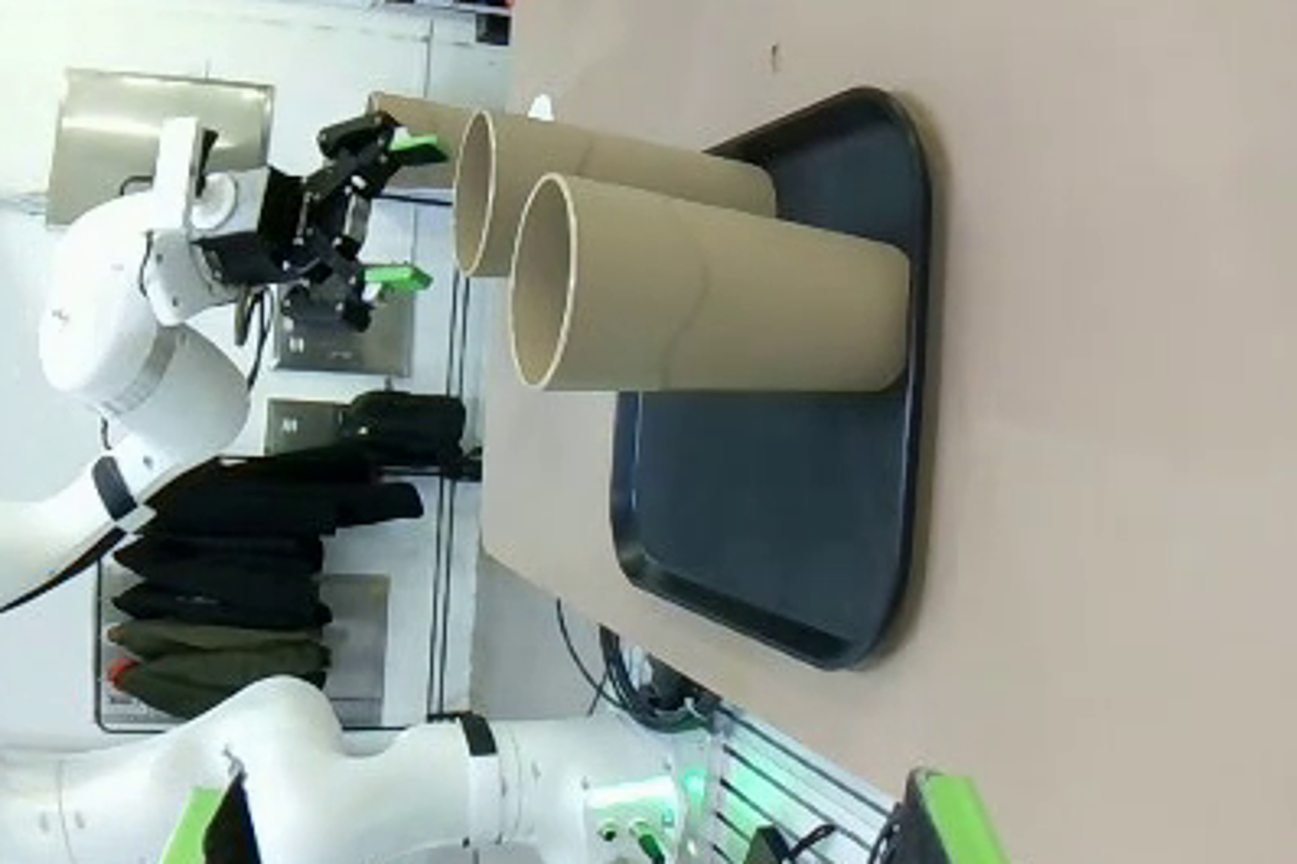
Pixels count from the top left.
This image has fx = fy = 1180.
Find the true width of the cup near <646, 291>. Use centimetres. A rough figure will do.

7 cm

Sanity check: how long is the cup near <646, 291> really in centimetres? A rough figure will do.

17 cm

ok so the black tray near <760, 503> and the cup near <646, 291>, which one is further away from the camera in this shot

the black tray

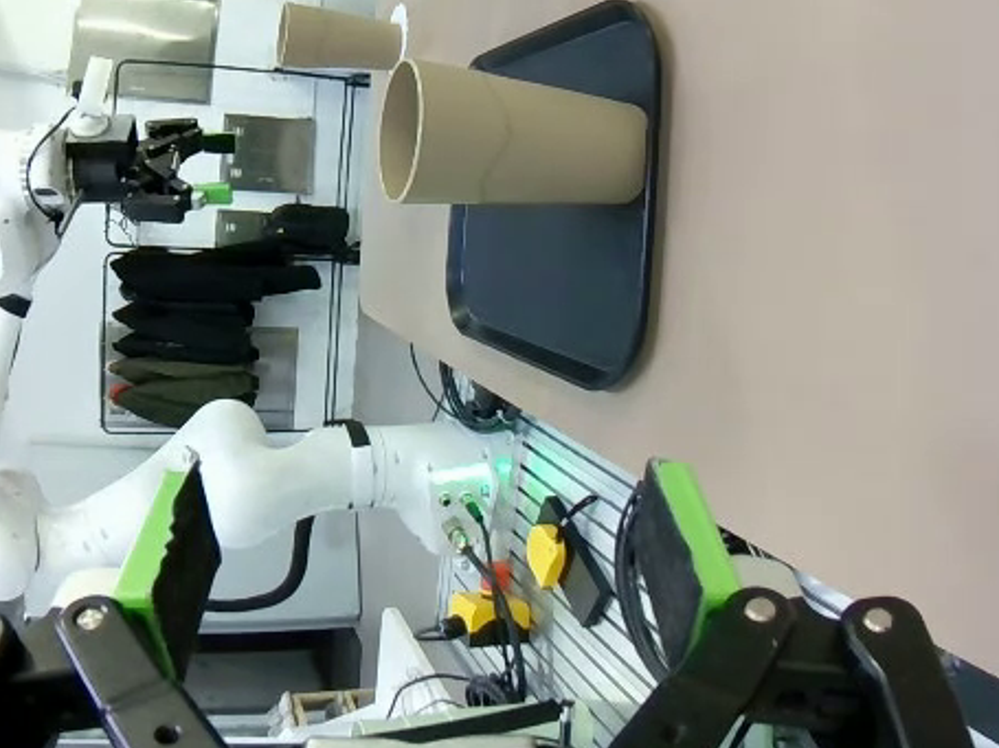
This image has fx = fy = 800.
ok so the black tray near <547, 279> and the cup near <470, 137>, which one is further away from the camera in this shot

the black tray

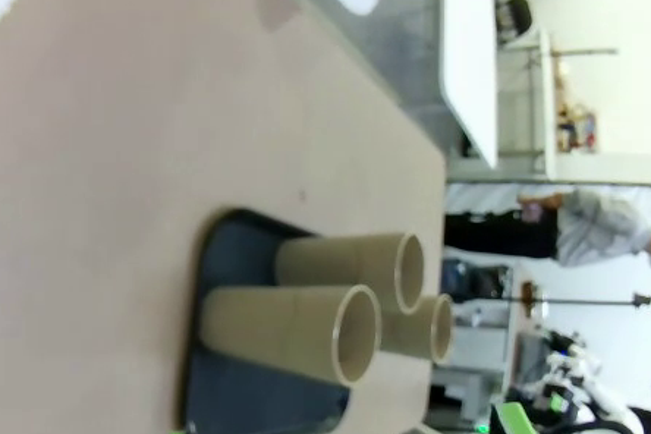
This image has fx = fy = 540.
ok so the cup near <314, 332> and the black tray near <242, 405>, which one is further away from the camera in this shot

the black tray

